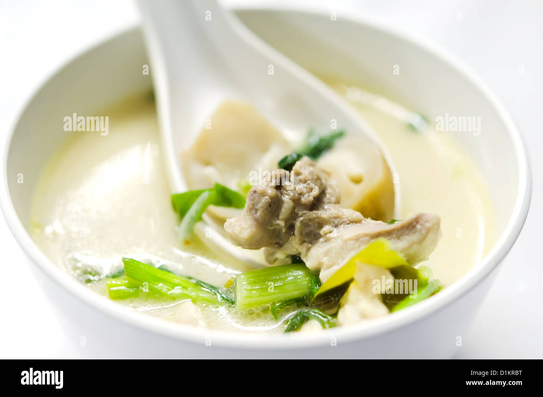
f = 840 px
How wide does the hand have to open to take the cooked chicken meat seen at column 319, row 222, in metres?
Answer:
0.023 metres
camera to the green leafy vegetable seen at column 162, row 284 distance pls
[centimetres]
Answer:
19.0 centimetres
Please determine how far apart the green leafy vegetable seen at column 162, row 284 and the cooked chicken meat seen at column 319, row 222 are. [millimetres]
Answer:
38 millimetres
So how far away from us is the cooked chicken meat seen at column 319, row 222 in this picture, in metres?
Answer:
0.187 metres
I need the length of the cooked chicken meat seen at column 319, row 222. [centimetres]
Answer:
4.6 centimetres
